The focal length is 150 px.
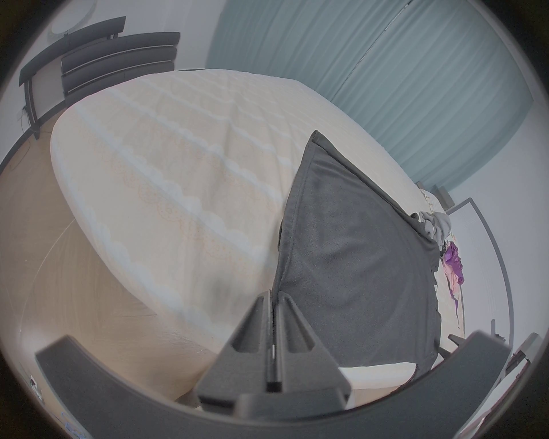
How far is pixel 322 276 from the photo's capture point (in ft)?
0.473

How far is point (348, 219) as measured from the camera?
8.39 inches

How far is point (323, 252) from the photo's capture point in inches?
6.23

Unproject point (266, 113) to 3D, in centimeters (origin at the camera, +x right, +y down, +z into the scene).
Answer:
(-1.7, -23.4, 28.6)

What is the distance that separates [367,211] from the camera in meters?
0.260

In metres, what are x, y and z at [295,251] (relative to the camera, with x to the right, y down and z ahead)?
(0.021, 0.032, 0.143)

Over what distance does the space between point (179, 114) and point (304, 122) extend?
30.7 centimetres

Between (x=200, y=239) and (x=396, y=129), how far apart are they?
1785 millimetres

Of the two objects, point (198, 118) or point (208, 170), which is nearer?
point (208, 170)

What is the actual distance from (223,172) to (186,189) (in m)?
0.047

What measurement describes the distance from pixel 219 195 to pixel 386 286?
27.2cm

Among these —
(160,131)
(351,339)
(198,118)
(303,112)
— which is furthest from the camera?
(303,112)

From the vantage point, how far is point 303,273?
0.136 meters

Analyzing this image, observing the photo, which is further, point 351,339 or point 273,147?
point 273,147

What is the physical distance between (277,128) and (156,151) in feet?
0.720

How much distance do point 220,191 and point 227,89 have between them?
0.330 m

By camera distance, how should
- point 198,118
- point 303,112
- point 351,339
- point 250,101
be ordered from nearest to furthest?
1. point 351,339
2. point 198,118
3. point 250,101
4. point 303,112

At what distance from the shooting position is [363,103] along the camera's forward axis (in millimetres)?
1038

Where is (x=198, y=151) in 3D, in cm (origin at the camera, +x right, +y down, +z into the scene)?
(-9.3, -8.4, 16.0)

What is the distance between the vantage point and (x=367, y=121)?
1131 millimetres

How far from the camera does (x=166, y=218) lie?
0.373ft

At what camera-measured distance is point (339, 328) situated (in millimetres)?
125

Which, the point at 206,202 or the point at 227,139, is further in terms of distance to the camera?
the point at 227,139
